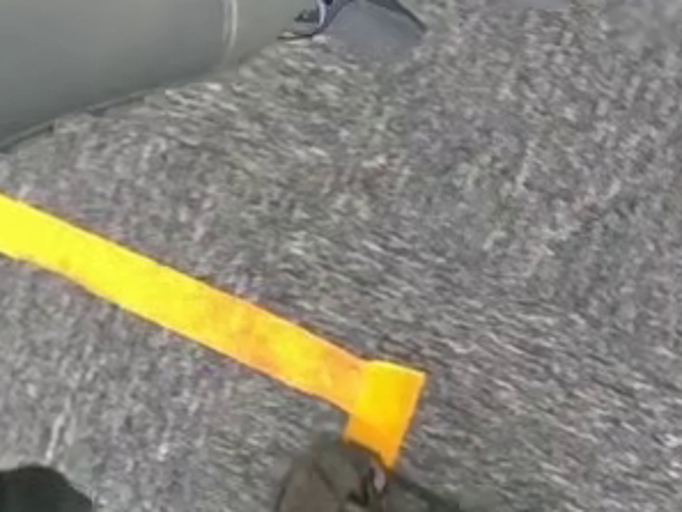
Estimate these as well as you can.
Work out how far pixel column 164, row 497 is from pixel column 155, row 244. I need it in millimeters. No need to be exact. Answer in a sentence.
Pixel column 164, row 497 and pixel column 155, row 244 are 180 millimetres apart.
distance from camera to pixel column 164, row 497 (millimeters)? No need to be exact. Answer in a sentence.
Pixel column 164, row 497 is at a depth of 752 millimetres.
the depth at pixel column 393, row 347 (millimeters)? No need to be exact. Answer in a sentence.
The distance from the camera to pixel column 393, row 347 comes out to 679 millimetres.
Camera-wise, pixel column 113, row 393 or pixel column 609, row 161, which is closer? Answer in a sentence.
Looking at pixel column 113, row 393 and pixel column 609, row 161, the camera sits closer to pixel column 609, row 161.
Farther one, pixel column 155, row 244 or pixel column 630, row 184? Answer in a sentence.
Between pixel column 630, row 184 and pixel column 155, row 244, the one that lies farther from the camera is pixel column 155, row 244.
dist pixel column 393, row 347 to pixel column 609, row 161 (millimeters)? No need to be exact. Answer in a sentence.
From pixel column 393, row 347 to pixel column 609, row 161 it is 191 millimetres.
